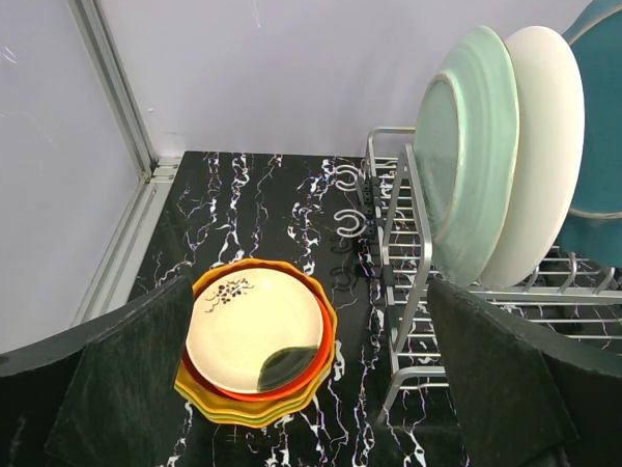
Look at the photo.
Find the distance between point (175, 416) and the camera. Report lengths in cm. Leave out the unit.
45.4

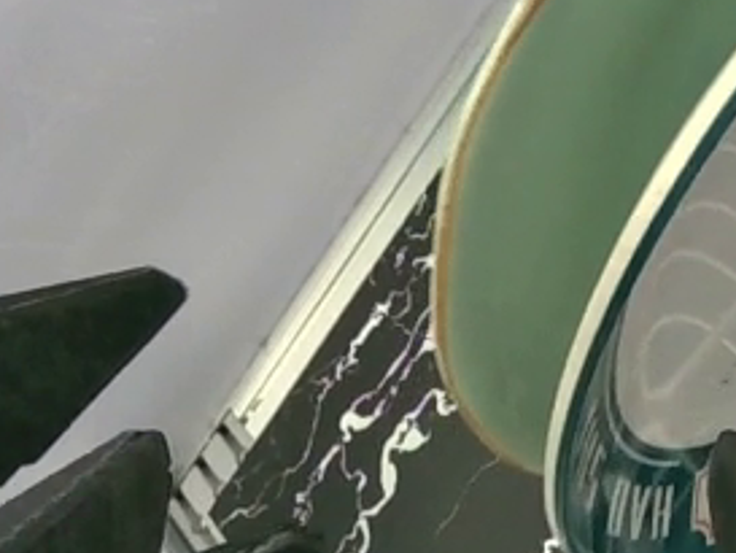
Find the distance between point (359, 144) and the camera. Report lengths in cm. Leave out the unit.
74.6

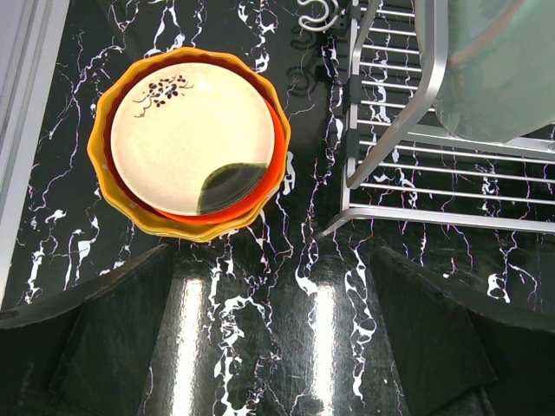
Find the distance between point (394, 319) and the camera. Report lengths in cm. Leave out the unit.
12.1

